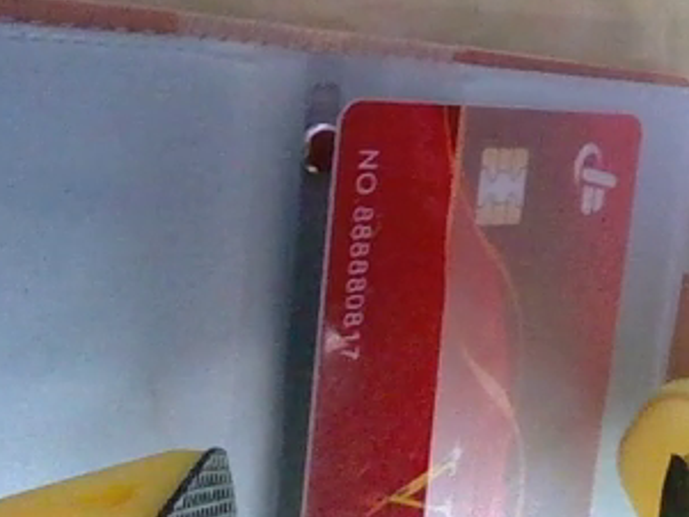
What's the distance from my viewpoint to the point at column 374, row 387? Measure in inches. Number only.
Answer: 4.7
If you measured straight from the point at column 484, row 412 to the point at column 438, row 78 with a ruler, what would you get? Measure in inches. Number only.
Answer: 1.9
What distance separates the point at column 484, row 412 from the camera? Measure in inches. Number only.
Answer: 5.2
How distant is the point at column 550, row 298 from the point at column 550, row 401? Measure in inches. Number only.
Answer: 0.7
